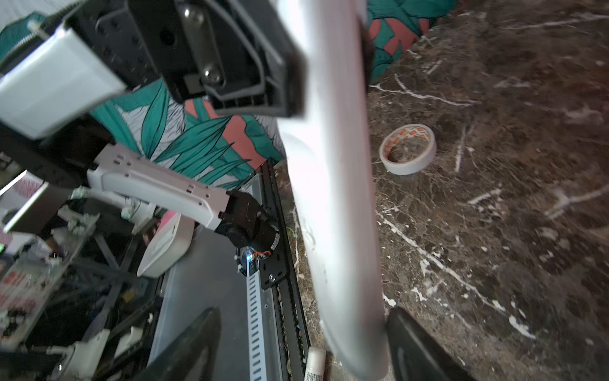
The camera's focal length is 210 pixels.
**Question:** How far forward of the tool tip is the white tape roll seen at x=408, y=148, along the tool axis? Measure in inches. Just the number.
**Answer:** 13.2

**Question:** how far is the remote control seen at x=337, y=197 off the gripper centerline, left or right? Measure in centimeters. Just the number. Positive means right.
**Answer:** 1.2

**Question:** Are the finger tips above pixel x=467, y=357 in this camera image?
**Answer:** yes

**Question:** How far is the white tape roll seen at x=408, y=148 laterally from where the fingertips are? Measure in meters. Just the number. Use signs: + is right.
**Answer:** 0.206

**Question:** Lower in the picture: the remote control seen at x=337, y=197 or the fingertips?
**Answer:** the fingertips

